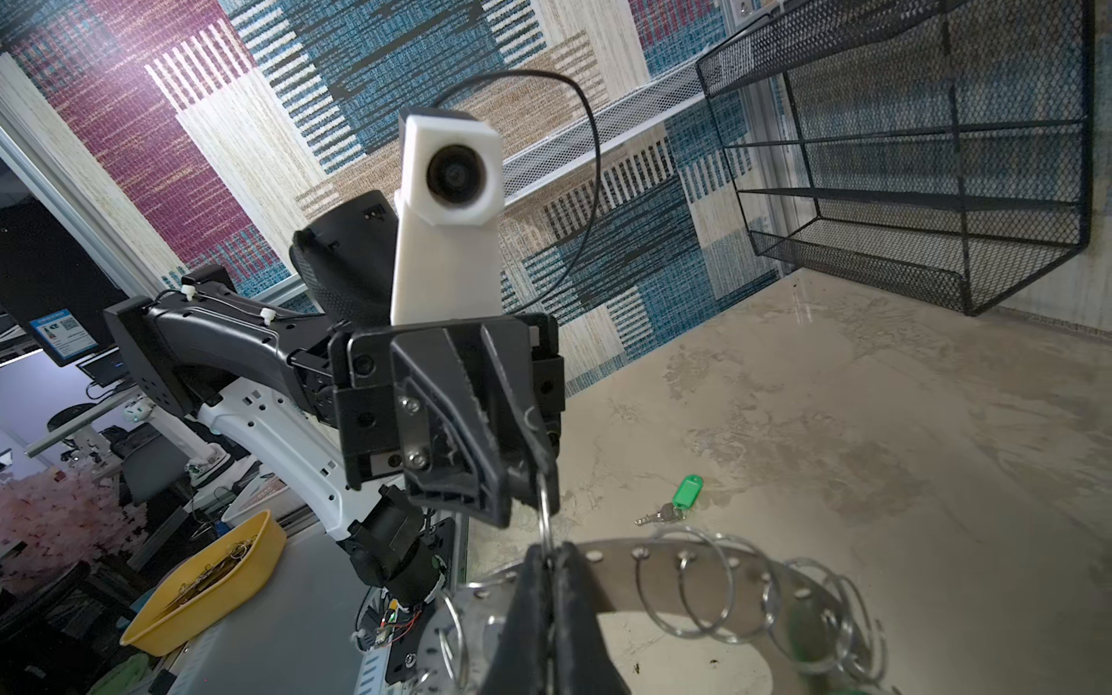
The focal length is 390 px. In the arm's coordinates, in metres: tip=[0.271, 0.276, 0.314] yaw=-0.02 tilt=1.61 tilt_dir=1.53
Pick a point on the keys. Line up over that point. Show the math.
Keys: at (673, 503)
Where the gripper would land: below the picture
Offset right in the picture ≈ 0.023 m
Offset up in the picture ≈ 0.274 m
Picture right, in the arm's axes = (cos(yaw), sin(yaw)) = (cos(-0.02), sin(-0.02)) = (1.000, -0.020)
Picture up, in the arm's axes = (-sin(yaw), cos(yaw)) = (0.020, 1.000)
Move = offset right × picture right + offset up × picture up = 0.023 × (1.000, -0.020) + 0.274 × (0.020, 1.000) = (0.028, 0.274) m
Target = tip + move = (0.271, 0.276) + (0.028, 0.274) = (0.299, 0.550) m
Distance to move = √(0.028² + 0.274²) = 0.275 m
Lined up before the move (within 0.02 m)? 0.275 ≥ 0.02, so no
